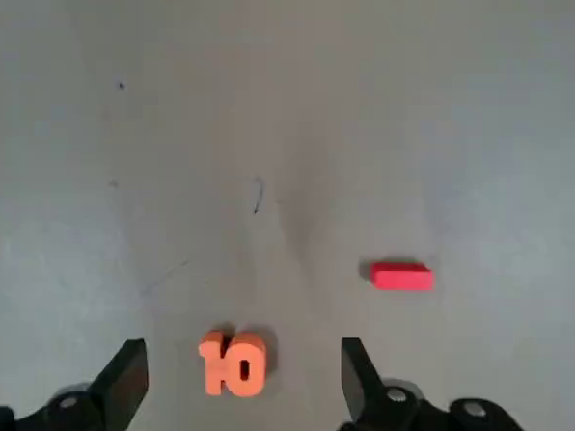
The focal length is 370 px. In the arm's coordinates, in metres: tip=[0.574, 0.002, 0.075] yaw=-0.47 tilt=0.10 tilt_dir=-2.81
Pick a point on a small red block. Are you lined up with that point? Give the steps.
Small red block: at (389, 276)
Going straight down, the gripper lands at: (261, 282)
Gap right in the image ≈ 0.072 m
Gap up in the image ≈ 0.010 m
Image right, in the arm's axes = (cos(yaw), sin(yaw)) = (cos(-0.47), sin(-0.47)) = (0.892, -0.453)
Image up, in the arm's axes = (-sin(yaw), cos(yaw)) = (0.453, 0.892)
Move = gap right × image right + gap up × image up = 0.072 × (0.892, -0.453) + 0.010 × (0.453, 0.892) = (0.069, -0.024) m
Goal = tip + move = (0.574, 0.002) + (0.069, -0.024) = (0.643, -0.022) m
Length of the move = √(0.069² + (-0.024)²) = 0.073 m
Lined up (within 0.02 m)? 0.073 ≥ 0.02, so no
